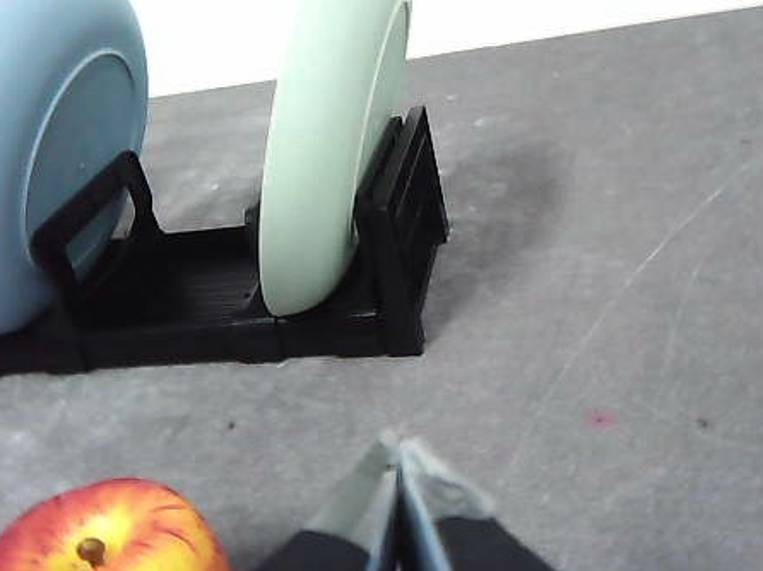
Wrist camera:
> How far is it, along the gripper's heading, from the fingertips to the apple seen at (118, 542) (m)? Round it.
Approximately 0.06 m
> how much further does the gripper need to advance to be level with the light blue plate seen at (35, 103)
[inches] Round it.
Approximately 9 in
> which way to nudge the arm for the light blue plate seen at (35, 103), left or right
Left
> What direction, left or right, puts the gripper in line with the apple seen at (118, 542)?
Left
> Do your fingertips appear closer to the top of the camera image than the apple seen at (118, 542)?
Yes
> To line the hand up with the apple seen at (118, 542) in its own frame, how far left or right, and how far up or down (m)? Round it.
0.08 m to the left, 0.07 m down
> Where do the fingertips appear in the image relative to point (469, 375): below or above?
Below
